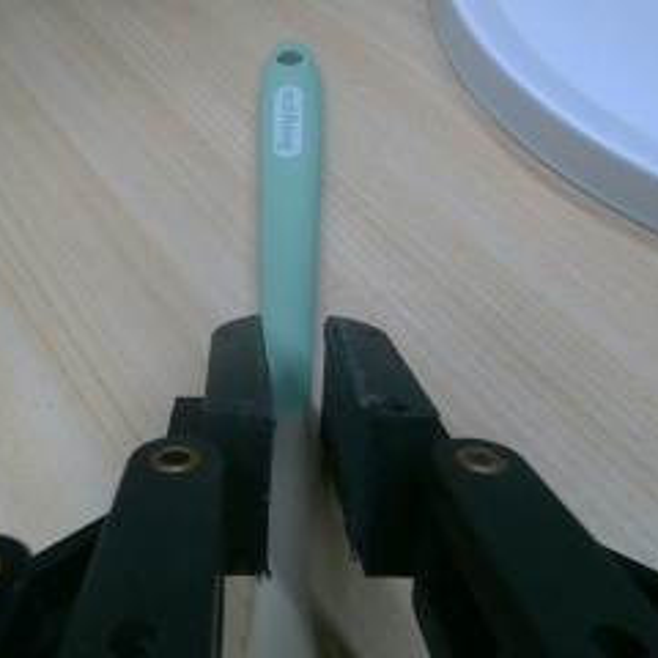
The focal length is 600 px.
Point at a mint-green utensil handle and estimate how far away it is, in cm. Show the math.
Location: (289, 89)
Edges: (261, 227), (316, 227)
Apparent span = 316 - 261 = 55 px
True span ≈ 1.2 cm
Depth = focal length × true span / apparent span = 600 × 1.2 / 55 = 13.1 cm
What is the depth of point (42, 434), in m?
0.117
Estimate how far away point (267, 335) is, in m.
0.103
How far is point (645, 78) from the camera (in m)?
0.138
